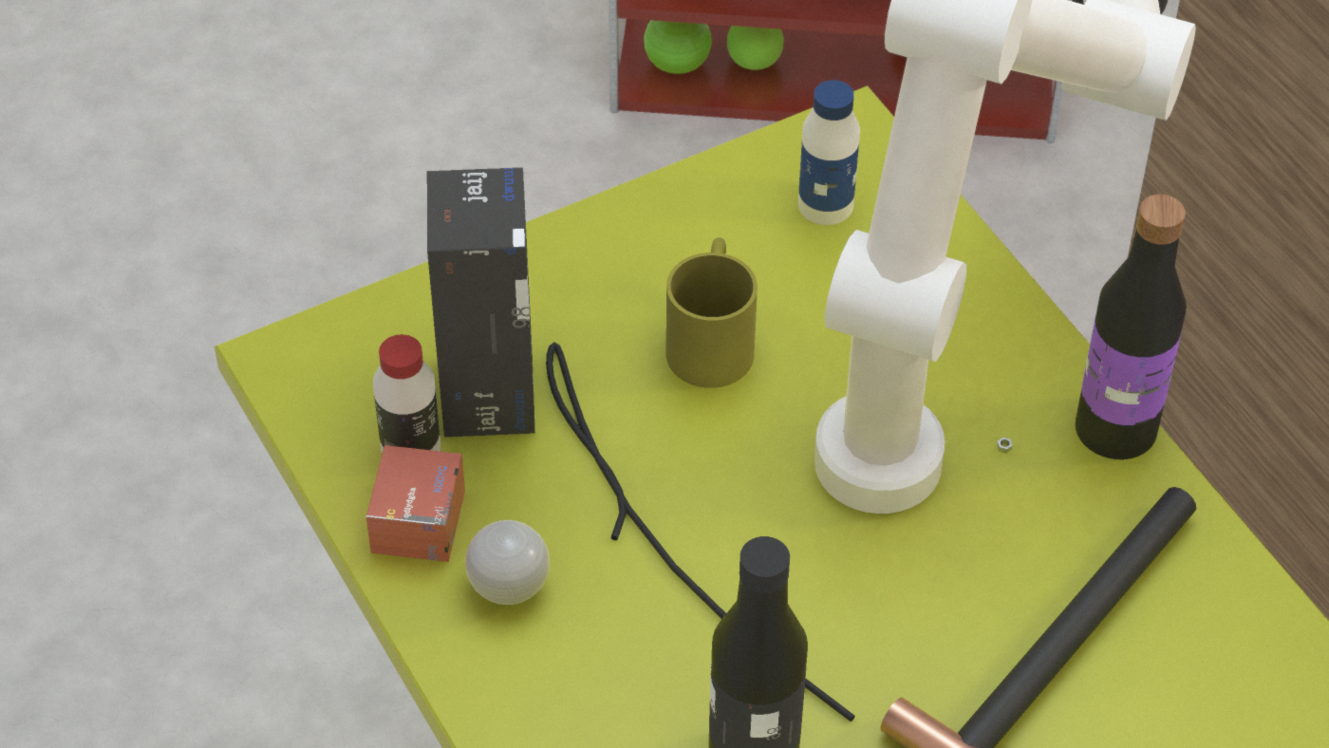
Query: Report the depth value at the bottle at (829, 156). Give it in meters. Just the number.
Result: 2.05
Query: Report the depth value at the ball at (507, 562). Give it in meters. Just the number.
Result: 1.84
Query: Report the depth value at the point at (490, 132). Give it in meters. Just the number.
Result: 3.31
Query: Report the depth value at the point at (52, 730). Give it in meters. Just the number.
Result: 2.76
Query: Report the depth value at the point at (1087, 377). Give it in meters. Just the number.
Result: 1.93
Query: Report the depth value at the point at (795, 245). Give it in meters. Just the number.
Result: 2.10
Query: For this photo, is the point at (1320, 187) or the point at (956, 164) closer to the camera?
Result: point at (956, 164)
